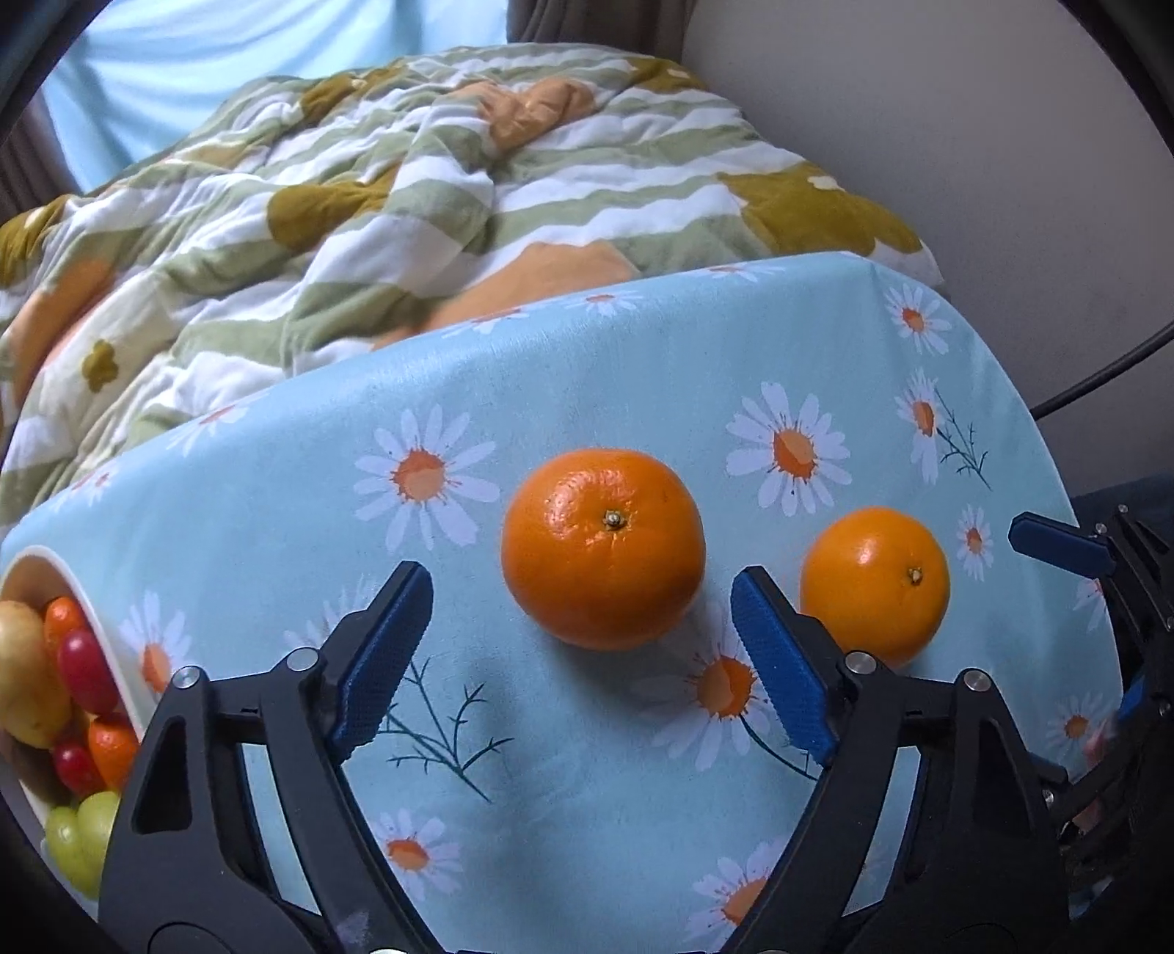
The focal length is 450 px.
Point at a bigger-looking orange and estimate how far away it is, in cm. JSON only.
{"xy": [602, 547], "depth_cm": 10.6}
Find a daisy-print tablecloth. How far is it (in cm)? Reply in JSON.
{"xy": [513, 807], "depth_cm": 11.2}
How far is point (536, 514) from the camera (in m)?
0.113
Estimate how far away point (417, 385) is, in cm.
16.8
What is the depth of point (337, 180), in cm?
48.3
